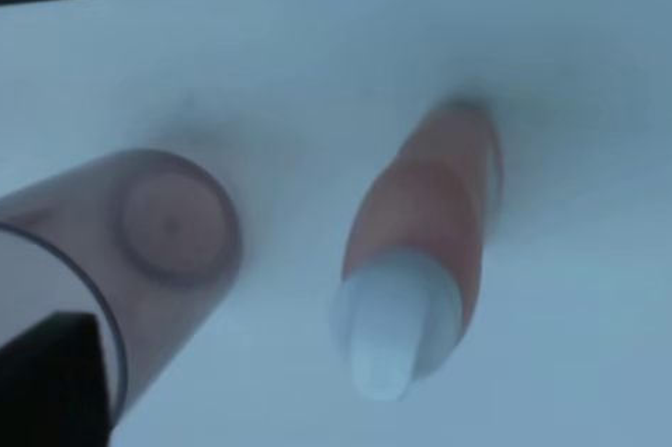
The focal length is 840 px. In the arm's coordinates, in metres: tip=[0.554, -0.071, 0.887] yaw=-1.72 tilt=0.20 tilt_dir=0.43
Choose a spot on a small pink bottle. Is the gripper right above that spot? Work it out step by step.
Small pink bottle: pixel (408, 294)
Spot straight below the gripper: (476, 187)
Gap right in the picture ≈ -0.011 m
Gap up in the picture ≈ -0.009 m
Picture right, in the arm's axes = (cos(yaw), sin(yaw)) = (cos(-1.72), sin(-1.72)) = (-0.149, -0.989)
Picture up, in the arm's axes = (-sin(yaw), cos(yaw)) = (0.989, -0.149)
Move = gap right × picture right + gap up × picture up = -0.011 × (-0.149, -0.989) + (-0.009) × (0.989, -0.149) = (-0.007, 0.012) m
Target = tip + move = (0.554, -0.071) + (-0.007, 0.012) = (0.547, -0.059) m
Distance to move = √((-0.007)² + 0.012²) = 0.014 m
Lined up (within 0.02 m)? 0.014 < 0.02, so yes
